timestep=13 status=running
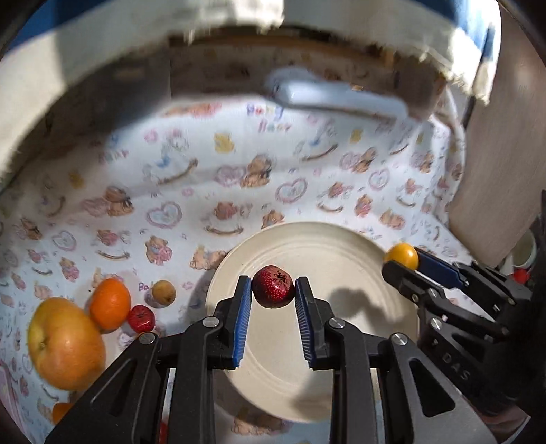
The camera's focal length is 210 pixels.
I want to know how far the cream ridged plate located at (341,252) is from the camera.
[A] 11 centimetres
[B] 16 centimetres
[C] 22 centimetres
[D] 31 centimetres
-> [C]
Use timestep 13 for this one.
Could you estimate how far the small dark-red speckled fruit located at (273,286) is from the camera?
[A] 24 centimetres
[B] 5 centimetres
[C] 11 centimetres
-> [C]
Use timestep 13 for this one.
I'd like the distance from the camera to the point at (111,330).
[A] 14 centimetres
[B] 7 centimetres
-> [A]
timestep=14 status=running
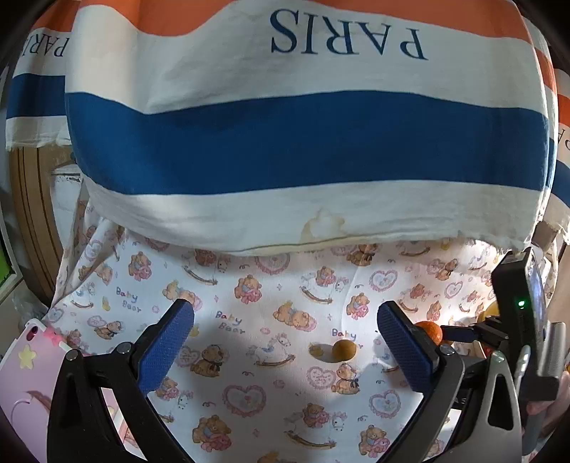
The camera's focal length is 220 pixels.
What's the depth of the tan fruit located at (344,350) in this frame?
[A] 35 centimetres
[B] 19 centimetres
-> [B]
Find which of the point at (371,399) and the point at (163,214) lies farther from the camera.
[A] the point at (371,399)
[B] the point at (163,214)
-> [A]
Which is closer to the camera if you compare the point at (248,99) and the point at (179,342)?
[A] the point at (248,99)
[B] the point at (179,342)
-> [B]
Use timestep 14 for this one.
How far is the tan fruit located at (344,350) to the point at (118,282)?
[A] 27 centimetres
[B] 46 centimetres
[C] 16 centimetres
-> [A]
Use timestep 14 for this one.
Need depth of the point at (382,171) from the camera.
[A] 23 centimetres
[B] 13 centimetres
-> [B]
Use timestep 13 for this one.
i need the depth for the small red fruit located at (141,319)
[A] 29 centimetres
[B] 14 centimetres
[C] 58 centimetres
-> [B]
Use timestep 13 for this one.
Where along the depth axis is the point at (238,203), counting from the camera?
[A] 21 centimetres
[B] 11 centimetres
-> [A]
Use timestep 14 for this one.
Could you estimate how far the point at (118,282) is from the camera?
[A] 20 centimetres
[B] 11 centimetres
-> [A]
